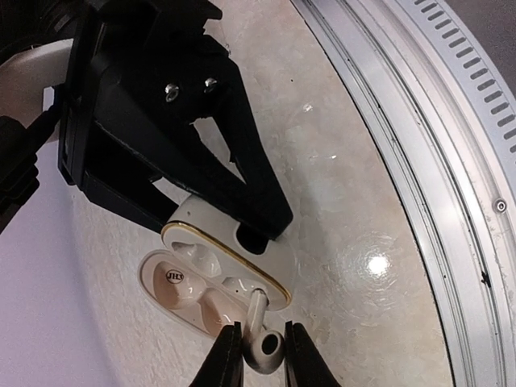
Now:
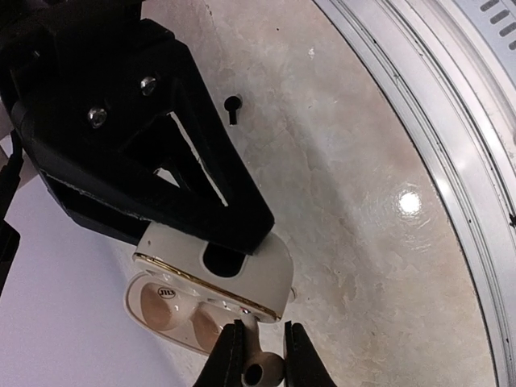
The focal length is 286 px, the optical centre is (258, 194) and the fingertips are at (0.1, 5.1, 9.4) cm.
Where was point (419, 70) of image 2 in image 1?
[415, 137]
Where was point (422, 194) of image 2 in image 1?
[403, 249]
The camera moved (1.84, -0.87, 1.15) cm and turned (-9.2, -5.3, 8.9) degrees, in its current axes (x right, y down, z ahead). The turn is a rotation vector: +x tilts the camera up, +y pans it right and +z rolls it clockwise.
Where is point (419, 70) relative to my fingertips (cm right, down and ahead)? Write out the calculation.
Same point in image 1: (415, 137)
Lens distortion: too large to triangulate
Depth ~ 16.9 cm
Right of the camera ~ 11.5 cm
Down from the camera ~ -8.9 cm
Offset = (right, down, depth) - fingertips = (11.5, -8.9, 16.9) - (0.1, 5.1, 9.4) = (11.4, -14.0, 7.5) cm
Would the fingertips close on that exact spot? no
